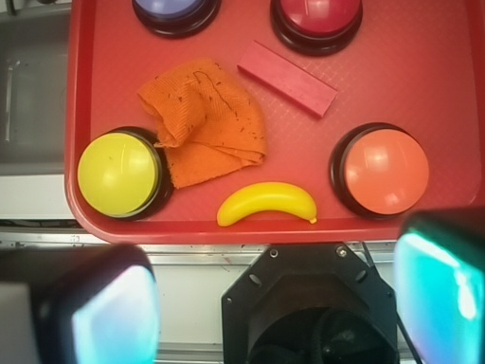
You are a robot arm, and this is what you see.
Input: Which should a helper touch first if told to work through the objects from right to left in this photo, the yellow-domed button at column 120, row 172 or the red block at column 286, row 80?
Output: the red block
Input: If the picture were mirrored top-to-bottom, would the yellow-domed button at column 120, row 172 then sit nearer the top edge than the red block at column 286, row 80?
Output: yes
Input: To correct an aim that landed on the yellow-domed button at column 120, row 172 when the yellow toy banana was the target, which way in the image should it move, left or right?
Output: right
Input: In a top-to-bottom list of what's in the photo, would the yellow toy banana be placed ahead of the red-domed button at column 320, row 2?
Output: no
